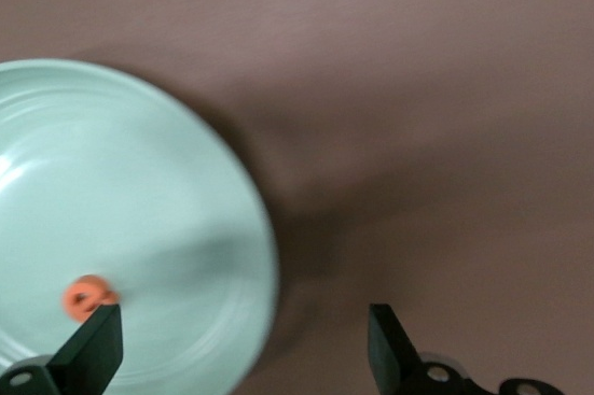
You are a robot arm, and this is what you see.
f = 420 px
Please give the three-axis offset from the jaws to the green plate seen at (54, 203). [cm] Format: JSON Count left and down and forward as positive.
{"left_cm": 10.1, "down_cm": -3.3, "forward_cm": 5.1}
